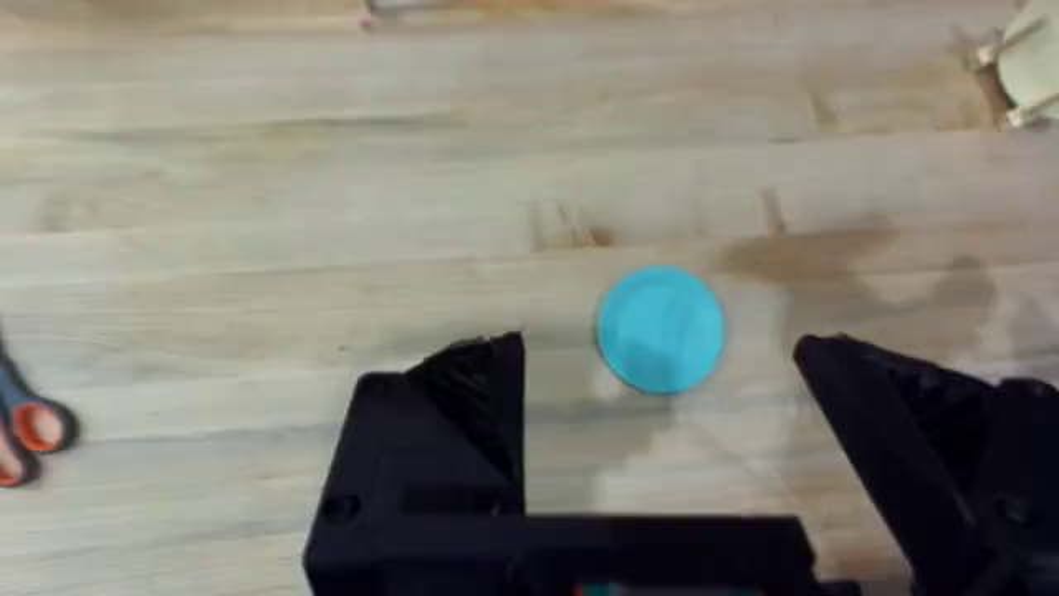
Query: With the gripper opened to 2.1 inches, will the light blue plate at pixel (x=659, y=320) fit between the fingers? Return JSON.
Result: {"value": false}
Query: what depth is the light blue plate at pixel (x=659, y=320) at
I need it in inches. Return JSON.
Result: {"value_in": 21.6}
